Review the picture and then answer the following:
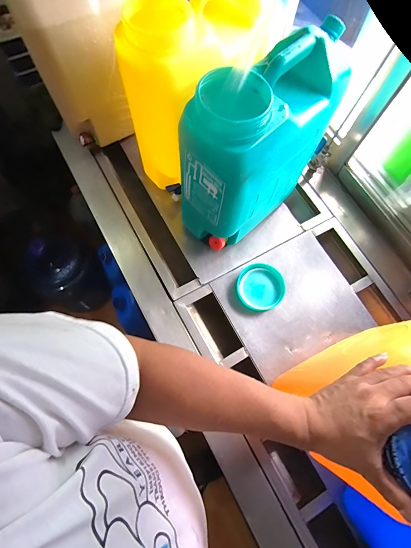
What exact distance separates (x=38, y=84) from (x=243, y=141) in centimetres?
94.4

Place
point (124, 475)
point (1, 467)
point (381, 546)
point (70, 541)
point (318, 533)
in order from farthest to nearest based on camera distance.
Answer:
point (318, 533), point (381, 546), point (124, 475), point (70, 541), point (1, 467)

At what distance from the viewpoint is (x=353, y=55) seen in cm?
121.0

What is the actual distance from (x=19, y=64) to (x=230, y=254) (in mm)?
911

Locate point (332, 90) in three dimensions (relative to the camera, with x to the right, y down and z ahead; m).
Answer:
(0.231, -0.333, 0.537)

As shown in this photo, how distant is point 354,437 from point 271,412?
8.6 cm

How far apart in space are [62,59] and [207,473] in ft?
4.722

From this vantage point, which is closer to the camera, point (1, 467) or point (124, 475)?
point (1, 467)

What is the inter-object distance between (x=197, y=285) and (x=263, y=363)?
26.0 cm

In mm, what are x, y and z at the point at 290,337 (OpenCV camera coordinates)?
(218, 164, 763)

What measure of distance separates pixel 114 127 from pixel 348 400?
88.8 centimetres

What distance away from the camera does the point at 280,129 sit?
48.6 cm

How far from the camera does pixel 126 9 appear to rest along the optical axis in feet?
1.689

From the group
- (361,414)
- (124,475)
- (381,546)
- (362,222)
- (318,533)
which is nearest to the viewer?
(124,475)

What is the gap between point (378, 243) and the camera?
0.903 m

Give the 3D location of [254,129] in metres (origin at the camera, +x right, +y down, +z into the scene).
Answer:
(0.074, -0.218, 0.447)

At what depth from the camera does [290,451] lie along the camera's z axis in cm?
74.5

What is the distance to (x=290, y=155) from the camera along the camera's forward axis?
0.555m

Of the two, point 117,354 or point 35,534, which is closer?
point 35,534

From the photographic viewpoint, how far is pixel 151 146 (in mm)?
713

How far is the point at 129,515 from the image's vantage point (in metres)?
0.244

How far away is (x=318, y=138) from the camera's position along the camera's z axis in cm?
62.0

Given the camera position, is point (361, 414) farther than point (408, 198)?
No
